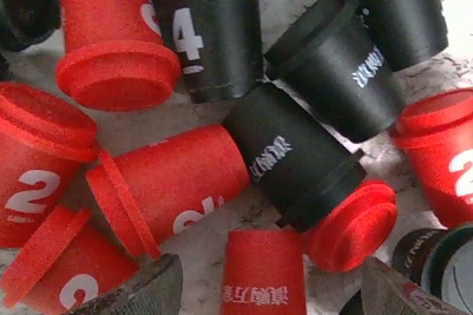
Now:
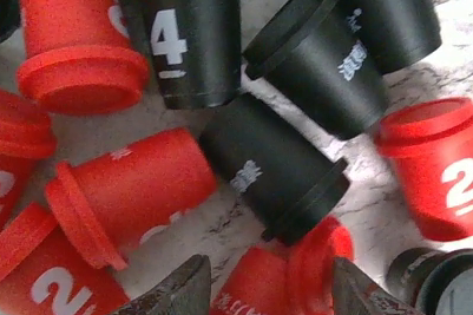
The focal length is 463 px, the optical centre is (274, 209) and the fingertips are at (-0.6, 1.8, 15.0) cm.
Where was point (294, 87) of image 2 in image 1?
[313, 89]
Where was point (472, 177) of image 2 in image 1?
out of view
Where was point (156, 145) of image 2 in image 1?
[191, 136]
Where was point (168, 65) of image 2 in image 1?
[188, 61]
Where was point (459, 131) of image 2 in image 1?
[471, 120]
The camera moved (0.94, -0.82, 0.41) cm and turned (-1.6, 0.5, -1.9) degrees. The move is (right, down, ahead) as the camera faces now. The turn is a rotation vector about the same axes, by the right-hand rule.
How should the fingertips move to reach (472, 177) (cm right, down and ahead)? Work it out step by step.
Same point in image 1: out of view, so can't triangulate
Depth by eye ≈ 14.4 cm
Right of the camera = (x - centre x) * depth / focal length = (472 - 274) * 14.4 / 463 = 6.2 cm
Down from the camera = (y - centre y) * depth / focal length = (177 - 209) * 14.4 / 463 = -1.0 cm
From the fingertips = (right, down, depth) - fingertips = (6.2, -1.0, 14.4) - (-0.6, 1.8, 15.0) = (6.8, -2.8, -0.6) cm
Would closing now pinch that exact spot? no
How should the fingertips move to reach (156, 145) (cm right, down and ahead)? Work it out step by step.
Same point in image 1: (191, 136)
Lens distortion: small
Corrected for the turn = (191, 136) rotated by (1.6, -0.5, 1.9) degrees = (189, 120)
Disparity in x = 189 - 156 = 33 px
Pixels from centre = 189 - 274 = -85 px
Depth = (focal length * move right - pixels from centre * move ahead) / disparity = (463 * 0.94 - (-85) * 0.41) / 33 = (435.22 - (-34.85)) / 33 = 470.07 / 33 = 14.2 cm
Right of the camera = (x - centre x) * depth / focal length = (156 - 274) * 14.2 / 463 = -3.6 cm
Down from the camera = (y - centre y) * depth / focal length = (145 - 209) * 14.2 / 463 = -2.0 cm
From the fingertips = (right, down, depth) - fingertips = (-3.6, -2.0, 14.2) - (-0.6, 1.8, 15.0) = (-3.0, -3.8, -0.8) cm
Would closing now pinch that exact spot? no
